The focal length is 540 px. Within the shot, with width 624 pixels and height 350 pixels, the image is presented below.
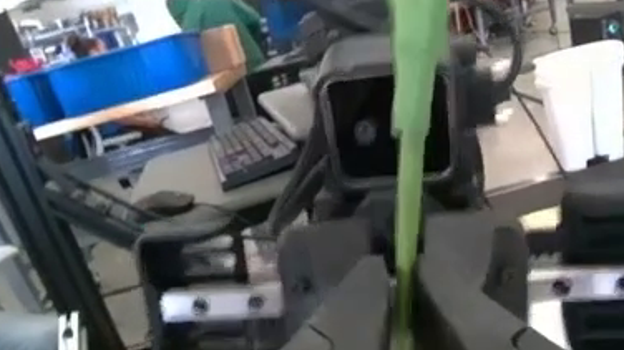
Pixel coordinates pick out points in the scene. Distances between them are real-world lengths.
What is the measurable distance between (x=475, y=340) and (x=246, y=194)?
0.90 meters

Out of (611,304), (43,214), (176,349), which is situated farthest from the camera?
(43,214)

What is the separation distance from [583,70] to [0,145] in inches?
119.73

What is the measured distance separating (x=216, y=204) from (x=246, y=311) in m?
0.78

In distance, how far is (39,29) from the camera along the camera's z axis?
412.3 centimetres

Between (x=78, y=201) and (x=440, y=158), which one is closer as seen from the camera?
(x=440, y=158)

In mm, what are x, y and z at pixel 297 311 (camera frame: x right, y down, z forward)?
(-4, 43, 170)

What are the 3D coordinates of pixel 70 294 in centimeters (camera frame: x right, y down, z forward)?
(-23.9, 11.9, 54.8)

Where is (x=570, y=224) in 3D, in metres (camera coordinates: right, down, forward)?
(0.078, 0.015, 0.157)

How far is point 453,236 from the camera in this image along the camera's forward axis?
157 mm

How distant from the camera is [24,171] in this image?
509 mm

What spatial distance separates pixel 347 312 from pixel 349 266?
8.2 cm

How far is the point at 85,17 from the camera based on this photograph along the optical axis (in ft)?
13.54

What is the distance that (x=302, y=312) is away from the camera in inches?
6.67

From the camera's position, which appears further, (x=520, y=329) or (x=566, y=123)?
(x=566, y=123)

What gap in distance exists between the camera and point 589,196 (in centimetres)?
15.7

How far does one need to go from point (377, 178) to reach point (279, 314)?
6.0cm

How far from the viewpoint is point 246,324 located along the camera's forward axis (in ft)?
0.62

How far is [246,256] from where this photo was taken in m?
0.19

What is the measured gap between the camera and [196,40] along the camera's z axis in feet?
7.54

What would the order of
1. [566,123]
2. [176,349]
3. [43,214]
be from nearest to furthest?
[176,349] → [43,214] → [566,123]

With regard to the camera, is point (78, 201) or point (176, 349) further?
point (78, 201)

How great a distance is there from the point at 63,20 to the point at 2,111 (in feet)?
13.38
